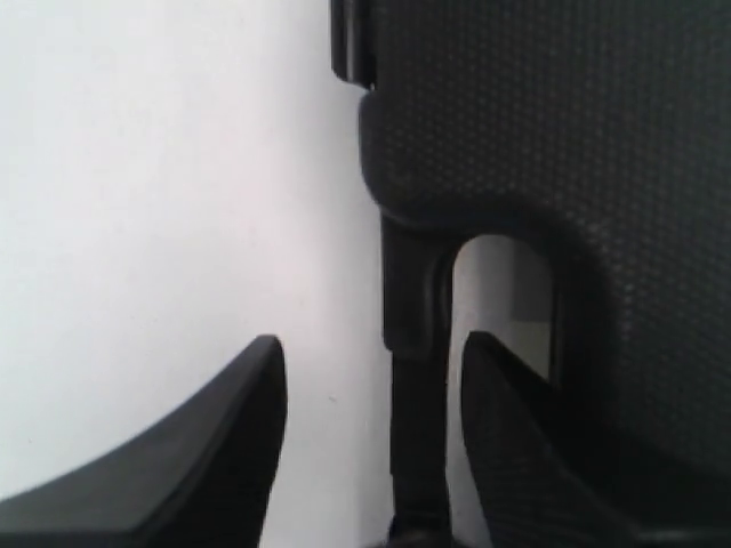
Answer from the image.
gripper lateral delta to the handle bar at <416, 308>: 1 cm to the right
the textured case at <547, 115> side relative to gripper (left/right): Right
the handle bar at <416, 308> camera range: 11 cm
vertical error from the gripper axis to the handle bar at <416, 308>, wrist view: 2 cm up
